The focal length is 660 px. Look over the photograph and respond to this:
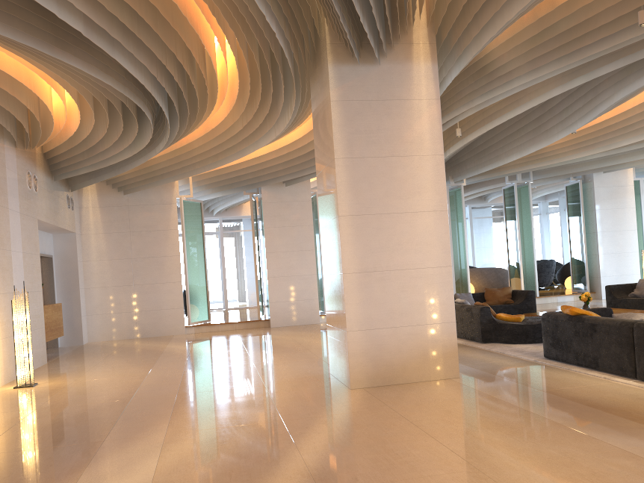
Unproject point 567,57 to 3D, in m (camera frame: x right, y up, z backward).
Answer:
(2.86, 2.14, -7.70)

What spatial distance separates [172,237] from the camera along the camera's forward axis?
54.2 feet

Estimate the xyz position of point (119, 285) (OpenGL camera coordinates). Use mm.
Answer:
(-4897, -1076, -16260)

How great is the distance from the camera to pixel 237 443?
5.10 metres

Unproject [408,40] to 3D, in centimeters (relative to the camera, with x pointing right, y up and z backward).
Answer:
(96, 223, -741)

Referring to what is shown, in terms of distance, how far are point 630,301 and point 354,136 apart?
8.62 metres

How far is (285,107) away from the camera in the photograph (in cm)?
995

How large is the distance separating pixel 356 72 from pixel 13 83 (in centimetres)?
463

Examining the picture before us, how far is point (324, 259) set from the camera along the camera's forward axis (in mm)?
8192

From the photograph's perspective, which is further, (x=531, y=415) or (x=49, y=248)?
(x=49, y=248)

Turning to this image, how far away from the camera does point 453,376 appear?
727 centimetres

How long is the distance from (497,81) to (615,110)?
5151mm

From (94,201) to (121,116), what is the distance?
7270 mm

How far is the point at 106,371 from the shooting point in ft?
33.6

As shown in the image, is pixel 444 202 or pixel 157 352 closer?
pixel 444 202

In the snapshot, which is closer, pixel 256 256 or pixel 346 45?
pixel 346 45

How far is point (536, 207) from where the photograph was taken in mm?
26172

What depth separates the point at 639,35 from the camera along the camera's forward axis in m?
6.97

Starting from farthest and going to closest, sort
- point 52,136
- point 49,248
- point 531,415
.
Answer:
point 49,248 → point 52,136 → point 531,415

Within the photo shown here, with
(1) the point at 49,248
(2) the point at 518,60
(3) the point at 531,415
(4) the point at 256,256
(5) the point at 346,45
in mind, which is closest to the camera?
(3) the point at 531,415

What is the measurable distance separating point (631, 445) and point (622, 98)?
714 cm

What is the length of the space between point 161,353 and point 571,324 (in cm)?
765

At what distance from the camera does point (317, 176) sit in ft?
27.3
